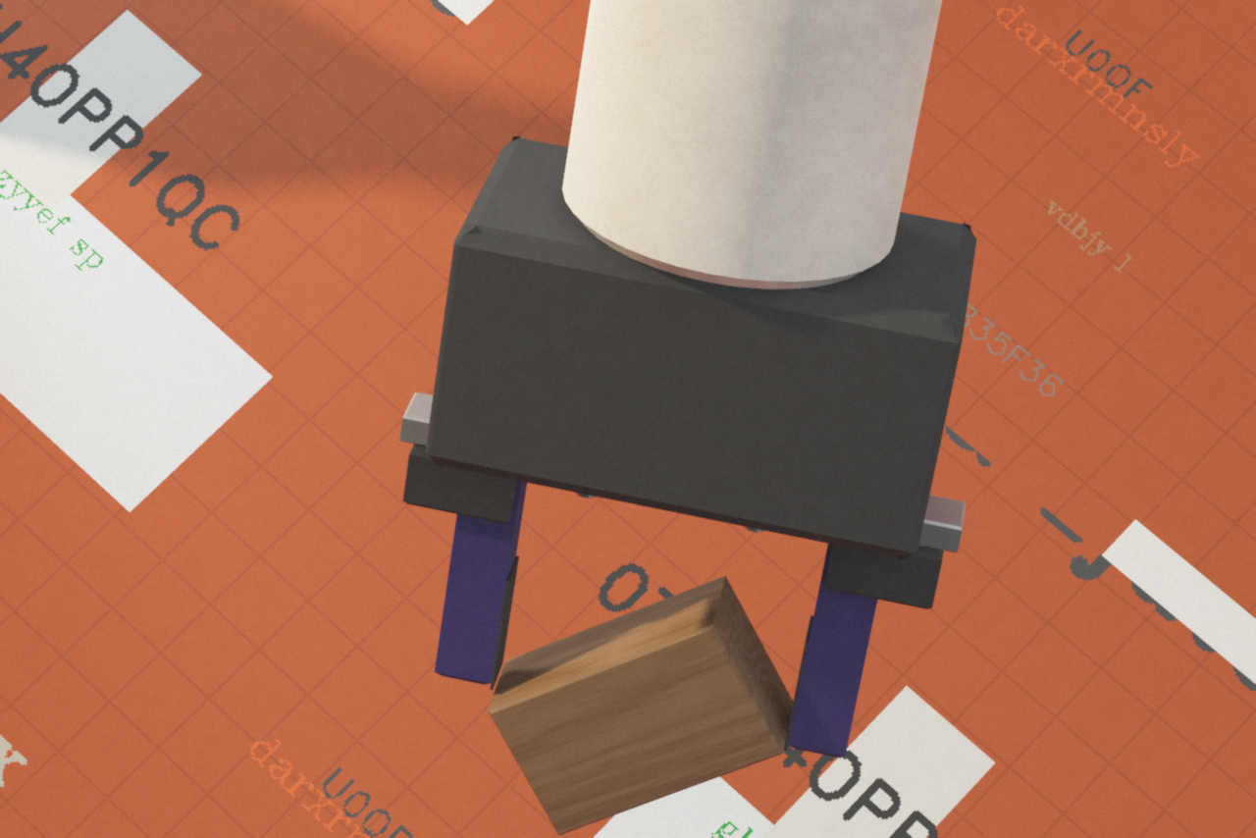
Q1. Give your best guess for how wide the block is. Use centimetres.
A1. 3.9

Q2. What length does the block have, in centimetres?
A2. 5.7

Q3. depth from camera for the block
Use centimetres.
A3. 69.9

